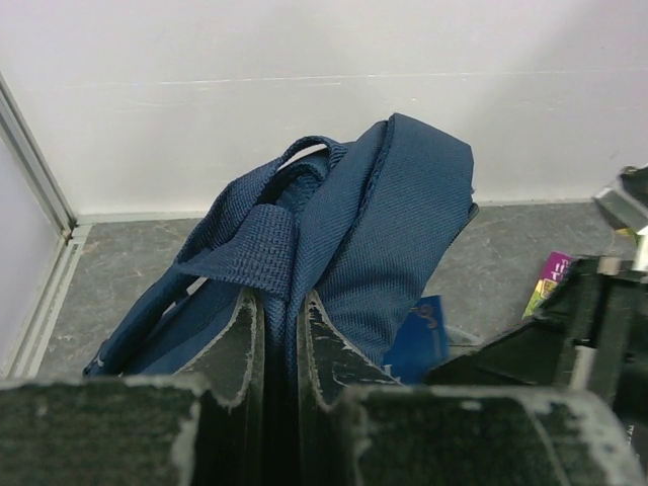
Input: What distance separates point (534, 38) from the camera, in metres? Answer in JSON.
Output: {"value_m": 0.630}
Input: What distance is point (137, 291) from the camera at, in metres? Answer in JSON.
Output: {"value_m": 0.651}
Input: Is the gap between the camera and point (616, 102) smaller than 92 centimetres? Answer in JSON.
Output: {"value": true}
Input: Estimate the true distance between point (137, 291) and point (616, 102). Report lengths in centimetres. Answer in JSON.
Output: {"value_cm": 80.1}
